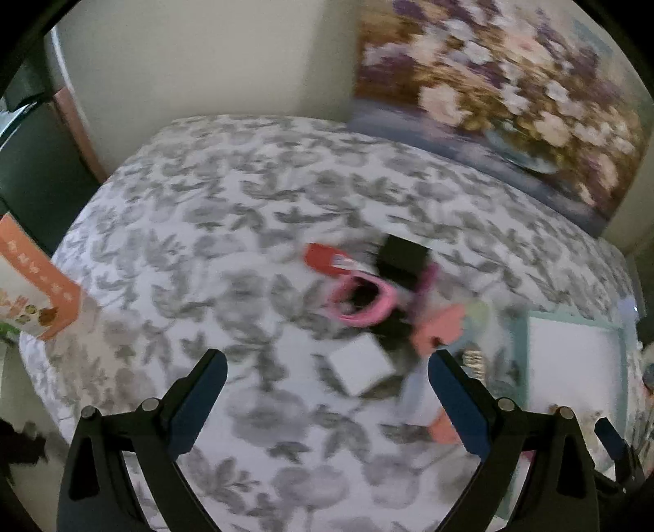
Am I right that the white square box at (360, 364) is wider than 2.9 cm? Return a boolean.
true
need distance the white square box at (360, 364) to the black box at (403, 254)
11.5 cm
